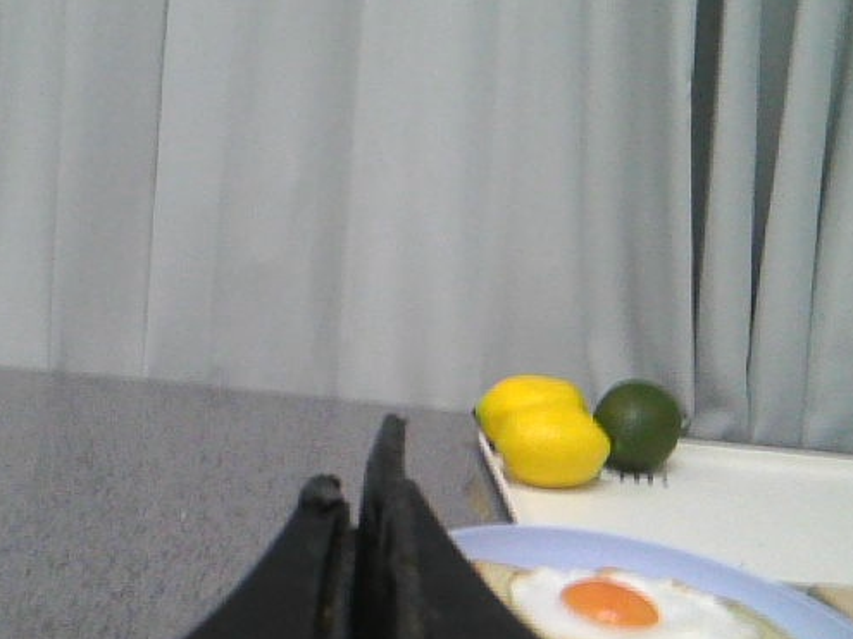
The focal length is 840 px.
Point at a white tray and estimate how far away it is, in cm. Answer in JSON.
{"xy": [803, 517], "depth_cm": 59.7}
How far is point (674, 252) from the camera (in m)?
0.768
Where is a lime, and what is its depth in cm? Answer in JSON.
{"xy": [638, 414], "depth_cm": 64.7}
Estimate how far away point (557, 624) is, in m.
0.352
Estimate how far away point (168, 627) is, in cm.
37.8
